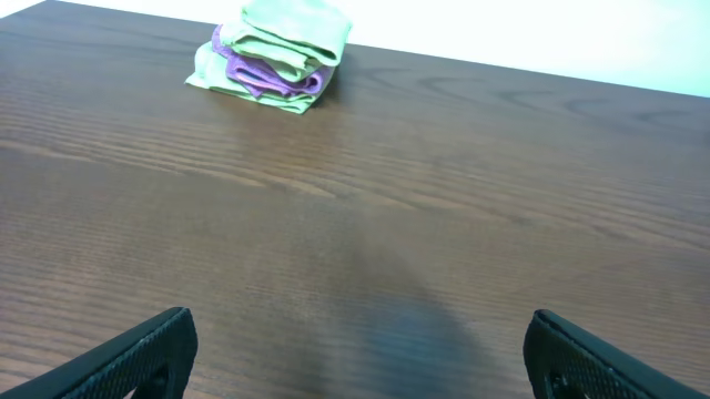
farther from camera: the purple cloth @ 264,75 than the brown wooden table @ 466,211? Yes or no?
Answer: yes
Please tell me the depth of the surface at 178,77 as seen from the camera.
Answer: Relative to the camera, the surface at 178,77 sits at a depth of 44.1 cm.
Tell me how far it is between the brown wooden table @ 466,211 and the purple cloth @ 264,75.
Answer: As the crow flies, the brown wooden table @ 466,211 to the purple cloth @ 264,75 is 25.2 cm.
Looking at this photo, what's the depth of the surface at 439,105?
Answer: Seen from the camera, the surface at 439,105 lies at a depth of 46.3 cm.
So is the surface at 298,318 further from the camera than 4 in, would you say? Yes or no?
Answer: yes
